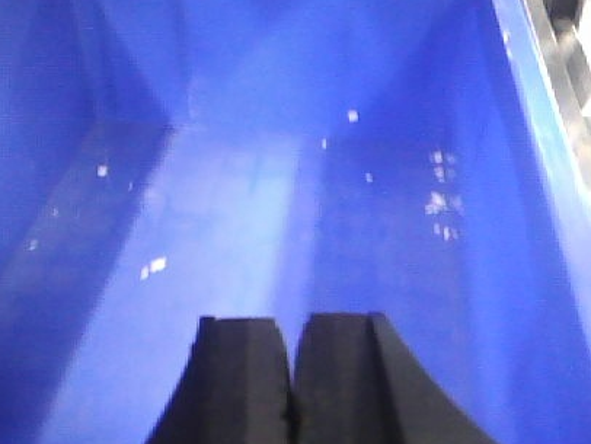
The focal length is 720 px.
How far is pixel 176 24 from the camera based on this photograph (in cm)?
56.8

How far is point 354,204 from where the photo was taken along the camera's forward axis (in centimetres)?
55.6

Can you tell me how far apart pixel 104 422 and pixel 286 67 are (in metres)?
0.310

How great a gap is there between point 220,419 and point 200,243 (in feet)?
1.429

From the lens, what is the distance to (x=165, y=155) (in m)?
0.596

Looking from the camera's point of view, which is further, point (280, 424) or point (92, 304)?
point (92, 304)

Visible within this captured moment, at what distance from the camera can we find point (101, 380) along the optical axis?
43.1 cm

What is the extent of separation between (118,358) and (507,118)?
0.268 m

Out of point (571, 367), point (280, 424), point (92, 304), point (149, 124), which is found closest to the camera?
point (280, 424)

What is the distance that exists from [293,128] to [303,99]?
0.030 meters

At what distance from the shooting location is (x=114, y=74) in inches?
23.70

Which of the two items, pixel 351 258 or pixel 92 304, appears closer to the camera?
pixel 92 304

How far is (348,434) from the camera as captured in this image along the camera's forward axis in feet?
0.291

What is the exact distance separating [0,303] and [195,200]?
156 mm

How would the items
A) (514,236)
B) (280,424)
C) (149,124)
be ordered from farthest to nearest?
(149,124) > (514,236) > (280,424)

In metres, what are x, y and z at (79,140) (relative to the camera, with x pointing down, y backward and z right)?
(-0.068, -0.595, -0.179)

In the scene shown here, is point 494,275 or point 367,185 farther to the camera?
point 367,185

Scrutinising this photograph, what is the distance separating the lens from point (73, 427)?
1.342 ft

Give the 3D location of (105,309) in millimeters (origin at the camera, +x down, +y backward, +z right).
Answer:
(56, -472, -122)

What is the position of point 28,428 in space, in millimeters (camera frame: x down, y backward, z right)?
(113, -407, -146)

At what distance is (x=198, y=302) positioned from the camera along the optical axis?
0.478 meters

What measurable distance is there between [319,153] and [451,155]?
0.108m

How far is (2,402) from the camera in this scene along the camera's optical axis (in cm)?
41.9
